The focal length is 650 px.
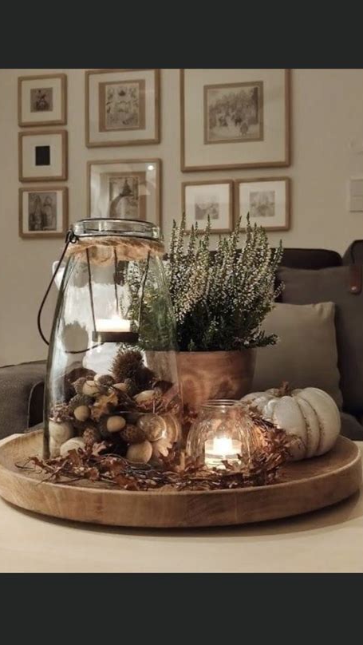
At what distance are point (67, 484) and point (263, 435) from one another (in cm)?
24

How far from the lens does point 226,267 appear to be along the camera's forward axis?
3.02 feet

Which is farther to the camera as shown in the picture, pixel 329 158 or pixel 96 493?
pixel 329 158

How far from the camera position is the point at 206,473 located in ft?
2.20

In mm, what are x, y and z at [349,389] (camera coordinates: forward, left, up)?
(1849, -476, -192)

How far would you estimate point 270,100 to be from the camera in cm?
283

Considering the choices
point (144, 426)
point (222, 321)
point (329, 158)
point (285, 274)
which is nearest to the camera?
point (144, 426)

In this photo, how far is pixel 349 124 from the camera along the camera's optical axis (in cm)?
277

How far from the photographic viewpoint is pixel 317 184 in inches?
110

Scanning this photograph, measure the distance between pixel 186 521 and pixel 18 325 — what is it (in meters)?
2.60

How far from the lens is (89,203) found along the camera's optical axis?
3037mm

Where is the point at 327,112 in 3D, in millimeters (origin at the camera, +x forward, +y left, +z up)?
(2781, -624, 899)

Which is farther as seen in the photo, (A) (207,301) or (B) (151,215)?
(B) (151,215)

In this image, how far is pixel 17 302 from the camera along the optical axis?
3.10m

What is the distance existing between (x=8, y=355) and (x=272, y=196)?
1.44 metres

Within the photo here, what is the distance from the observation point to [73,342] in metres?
0.74

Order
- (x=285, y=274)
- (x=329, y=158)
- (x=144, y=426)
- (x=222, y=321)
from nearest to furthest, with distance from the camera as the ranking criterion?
1. (x=144, y=426)
2. (x=222, y=321)
3. (x=285, y=274)
4. (x=329, y=158)

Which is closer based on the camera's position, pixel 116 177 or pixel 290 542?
pixel 290 542

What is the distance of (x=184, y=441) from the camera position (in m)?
0.80

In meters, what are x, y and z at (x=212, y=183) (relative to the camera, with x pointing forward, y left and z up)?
(2.89, -0.14, 0.62)

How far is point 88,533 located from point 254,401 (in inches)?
12.9

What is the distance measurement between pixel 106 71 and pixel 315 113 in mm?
987

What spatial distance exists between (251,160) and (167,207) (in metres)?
0.43
